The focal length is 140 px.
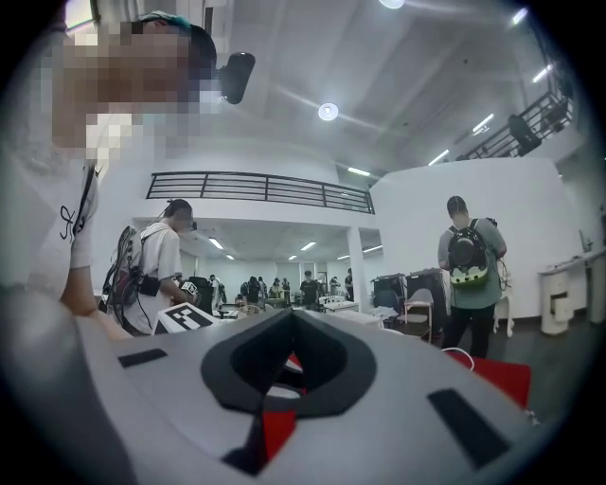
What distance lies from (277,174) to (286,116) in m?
1.561

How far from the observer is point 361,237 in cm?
381.6

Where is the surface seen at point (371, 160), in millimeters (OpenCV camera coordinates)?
(2297, -2653, 4082)

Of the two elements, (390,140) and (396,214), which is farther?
(390,140)

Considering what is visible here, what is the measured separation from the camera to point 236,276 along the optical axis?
489.6cm

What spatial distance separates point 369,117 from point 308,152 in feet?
6.721

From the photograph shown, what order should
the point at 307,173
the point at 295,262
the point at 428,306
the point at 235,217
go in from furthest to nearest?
1. the point at 295,262
2. the point at 307,173
3. the point at 235,217
4. the point at 428,306

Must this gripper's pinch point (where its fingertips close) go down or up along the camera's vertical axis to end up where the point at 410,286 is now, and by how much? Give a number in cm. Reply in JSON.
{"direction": "down", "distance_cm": 67.7}

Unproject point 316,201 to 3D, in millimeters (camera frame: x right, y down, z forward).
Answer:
(354, -948, 3327)

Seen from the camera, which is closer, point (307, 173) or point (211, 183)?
point (211, 183)

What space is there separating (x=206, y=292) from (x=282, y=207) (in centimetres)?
208.5

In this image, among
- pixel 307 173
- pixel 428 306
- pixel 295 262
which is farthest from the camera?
pixel 295 262

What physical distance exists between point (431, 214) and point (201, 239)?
5613 mm

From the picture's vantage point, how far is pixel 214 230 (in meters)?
3.332

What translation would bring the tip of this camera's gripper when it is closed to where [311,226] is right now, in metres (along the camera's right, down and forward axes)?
(0.214, -0.374, 3.101)

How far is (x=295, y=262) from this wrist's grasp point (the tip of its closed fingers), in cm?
555.1

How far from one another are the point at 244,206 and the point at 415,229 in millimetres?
3477

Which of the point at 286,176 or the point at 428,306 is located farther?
the point at 286,176

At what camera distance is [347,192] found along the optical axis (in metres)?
3.594

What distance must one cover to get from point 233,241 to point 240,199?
1.664 m

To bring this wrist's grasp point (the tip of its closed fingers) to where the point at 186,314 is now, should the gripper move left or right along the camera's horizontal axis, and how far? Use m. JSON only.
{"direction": "left", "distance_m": 0.151}

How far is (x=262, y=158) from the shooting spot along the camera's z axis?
3.206m

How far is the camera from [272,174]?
315.7cm

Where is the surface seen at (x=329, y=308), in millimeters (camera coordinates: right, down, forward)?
(598, 1433, 2854)

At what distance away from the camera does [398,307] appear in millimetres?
1769

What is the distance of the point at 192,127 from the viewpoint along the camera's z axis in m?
2.533

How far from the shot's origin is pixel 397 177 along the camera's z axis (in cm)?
281.7
